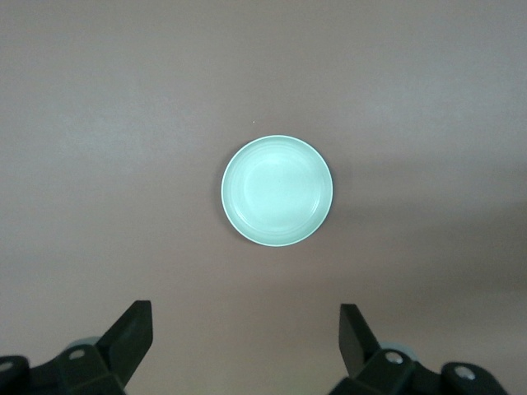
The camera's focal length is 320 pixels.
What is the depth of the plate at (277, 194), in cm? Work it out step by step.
Physical size ≈ 18.3 cm
Edge pixels: (277, 135), (277, 246)
Size in the image = 246 - 135 = 111 px
Depth = focal length * physical size / size in the image = 320 * 18.3 / 111 = 52.8 cm
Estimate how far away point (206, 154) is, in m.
0.531
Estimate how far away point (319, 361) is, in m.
0.585
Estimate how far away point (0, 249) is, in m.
0.513
